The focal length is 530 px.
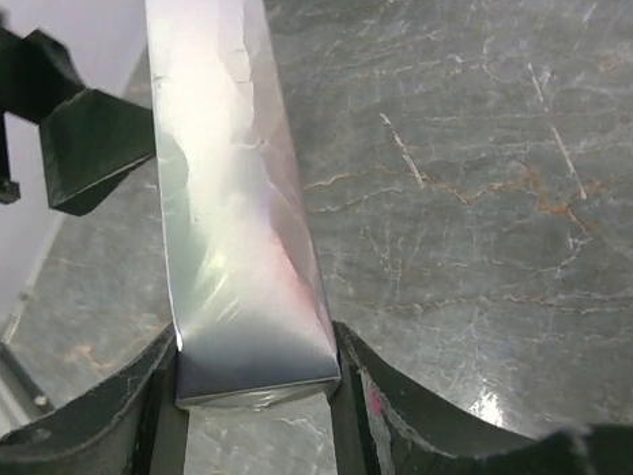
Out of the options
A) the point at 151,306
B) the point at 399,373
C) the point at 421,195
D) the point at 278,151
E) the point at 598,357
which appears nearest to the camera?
the point at 399,373

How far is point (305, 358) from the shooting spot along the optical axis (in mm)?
117

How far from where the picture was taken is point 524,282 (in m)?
0.283

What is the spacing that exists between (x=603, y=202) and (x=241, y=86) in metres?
0.209

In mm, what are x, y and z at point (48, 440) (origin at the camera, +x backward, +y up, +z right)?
(-66, -27, -35)

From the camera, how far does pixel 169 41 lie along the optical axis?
155 millimetres

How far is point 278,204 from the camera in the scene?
0.131 m

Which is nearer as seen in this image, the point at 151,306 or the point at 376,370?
the point at 376,370

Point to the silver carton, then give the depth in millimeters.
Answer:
[238, 206], 131 millimeters

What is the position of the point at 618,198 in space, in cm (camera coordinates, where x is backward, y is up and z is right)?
(-27.4, 1.9, 14.7)

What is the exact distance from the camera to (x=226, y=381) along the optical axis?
0.114 metres

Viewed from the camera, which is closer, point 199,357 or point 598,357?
point 199,357

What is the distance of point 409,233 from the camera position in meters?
0.330

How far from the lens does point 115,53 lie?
627mm

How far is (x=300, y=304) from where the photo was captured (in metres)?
0.121

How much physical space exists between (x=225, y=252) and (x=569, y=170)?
22.8 cm

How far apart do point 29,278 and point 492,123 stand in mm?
514

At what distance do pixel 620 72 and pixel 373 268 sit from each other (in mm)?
167
